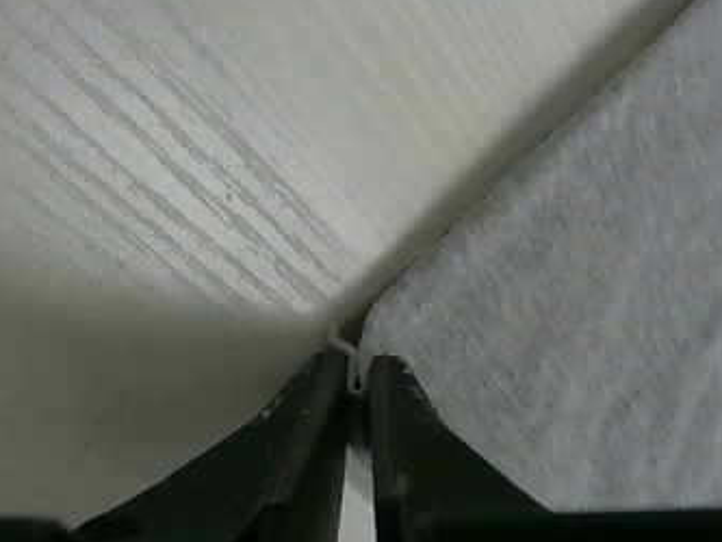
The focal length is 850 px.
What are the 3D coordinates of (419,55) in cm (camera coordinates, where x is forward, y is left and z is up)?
(15.0, -1.0, 3.8)

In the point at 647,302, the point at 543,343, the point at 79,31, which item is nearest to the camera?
the point at 79,31

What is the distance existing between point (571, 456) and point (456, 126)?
0.088 metres

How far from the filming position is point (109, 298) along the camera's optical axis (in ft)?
0.416

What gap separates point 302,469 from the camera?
0.098 m

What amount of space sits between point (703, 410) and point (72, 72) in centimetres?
19.1

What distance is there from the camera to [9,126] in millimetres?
114

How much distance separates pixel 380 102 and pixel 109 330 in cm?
6.0

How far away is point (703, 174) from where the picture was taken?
0.687 ft

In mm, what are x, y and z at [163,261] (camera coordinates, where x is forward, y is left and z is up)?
(131, 30, 1)

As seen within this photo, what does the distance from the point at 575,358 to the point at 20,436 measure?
0.403 feet

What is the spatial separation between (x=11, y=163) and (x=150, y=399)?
4.2cm

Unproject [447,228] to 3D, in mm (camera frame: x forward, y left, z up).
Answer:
(164, -17, 8)

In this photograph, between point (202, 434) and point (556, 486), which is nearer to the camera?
point (202, 434)

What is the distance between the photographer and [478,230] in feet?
0.552

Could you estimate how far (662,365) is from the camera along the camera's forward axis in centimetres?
21.8

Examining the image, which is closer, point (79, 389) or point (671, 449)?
point (79, 389)

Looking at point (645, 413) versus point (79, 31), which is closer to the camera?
point (79, 31)

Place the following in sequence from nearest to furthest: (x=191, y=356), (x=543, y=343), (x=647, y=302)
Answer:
(x=191, y=356) → (x=543, y=343) → (x=647, y=302)

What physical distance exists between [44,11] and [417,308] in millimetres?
83

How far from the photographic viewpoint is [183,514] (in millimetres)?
79

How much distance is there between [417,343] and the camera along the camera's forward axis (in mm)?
163

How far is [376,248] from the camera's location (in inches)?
6.08
